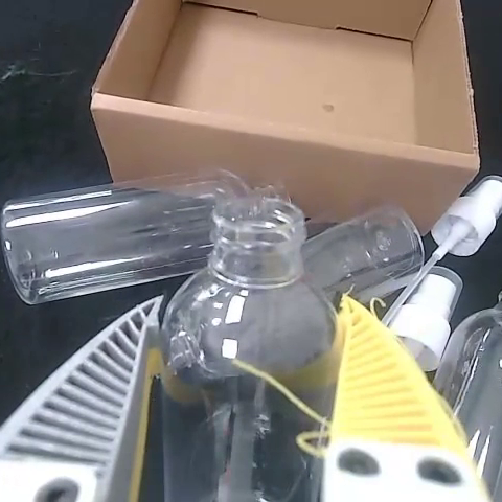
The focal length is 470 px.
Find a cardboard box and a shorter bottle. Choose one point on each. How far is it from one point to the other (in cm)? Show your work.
Cardboard box: pixel (279, 157), depth ≈ 19.4 cm
Shorter bottle: pixel (363, 246), depth ≈ 19.4 cm
Offset in the image plane ≈ 5.0 cm
Depth offset = 19.4 − 19.4 = 0.0 cm
Straight-line distance = √(offset in the image plane² + depth offset²) = √(5.0² + 0.0²) = 5.0 cm
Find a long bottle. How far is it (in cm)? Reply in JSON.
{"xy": [113, 235], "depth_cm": 18.2}
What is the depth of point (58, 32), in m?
0.33
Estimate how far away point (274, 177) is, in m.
0.20
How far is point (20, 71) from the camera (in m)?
0.30
